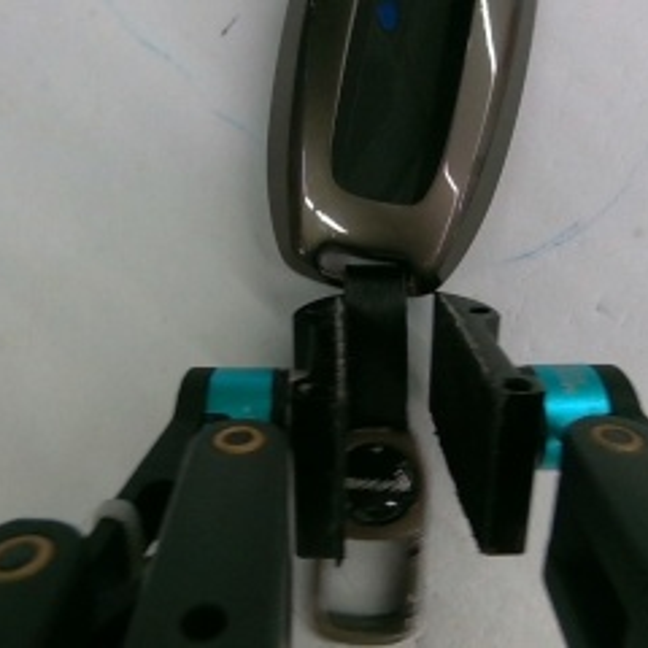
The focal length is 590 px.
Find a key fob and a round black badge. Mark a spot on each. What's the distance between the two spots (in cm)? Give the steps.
Key fob: at (398, 82), depth ≈ 9.3 cm
Round black badge: at (379, 468), depth ≈ 8.8 cm
Difference across the image ≈ 6.0 cm
Depth difference = 9.3 - 8.8 = 0.5 cm
Straight-line distance = √(difference across the image² + depth difference²) = √(6.0² + 0.5²) = 6.0 cm
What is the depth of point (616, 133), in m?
0.109
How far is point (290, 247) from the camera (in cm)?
9.2
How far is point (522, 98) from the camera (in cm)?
10.9
